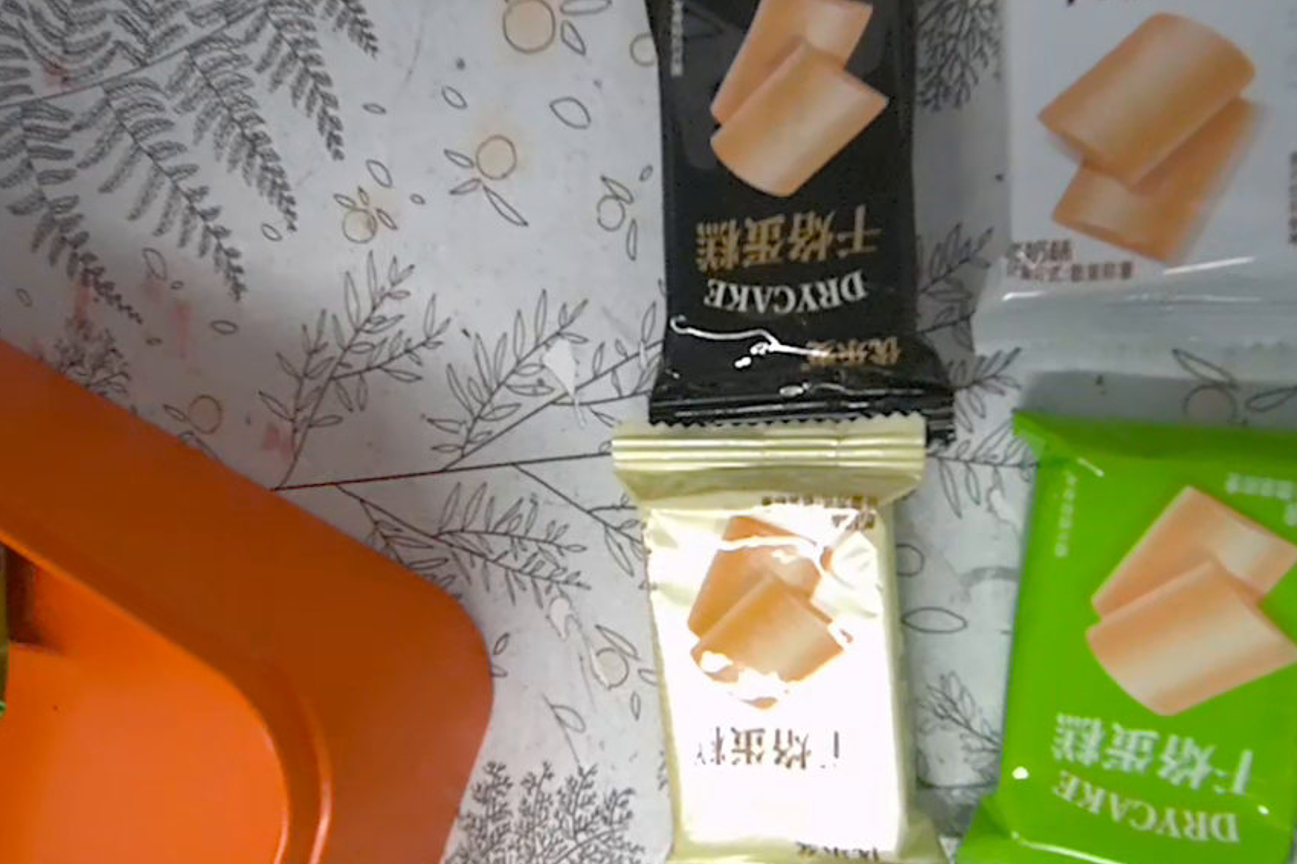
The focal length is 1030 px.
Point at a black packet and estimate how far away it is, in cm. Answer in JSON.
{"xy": [789, 270], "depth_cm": 17.0}
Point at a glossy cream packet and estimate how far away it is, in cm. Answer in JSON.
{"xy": [769, 531], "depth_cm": 17.1}
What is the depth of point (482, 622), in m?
0.212
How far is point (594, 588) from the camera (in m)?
0.204
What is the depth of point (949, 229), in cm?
17.7
